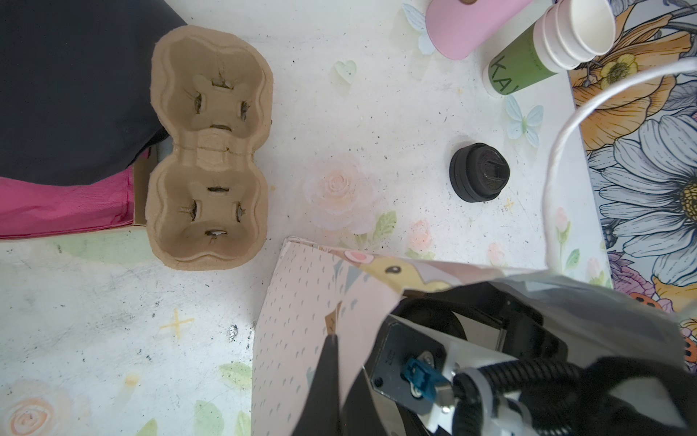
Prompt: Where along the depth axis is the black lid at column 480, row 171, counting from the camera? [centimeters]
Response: Around 37.5 cm.

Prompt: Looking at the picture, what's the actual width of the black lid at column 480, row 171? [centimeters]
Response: Around 9.3 cm.

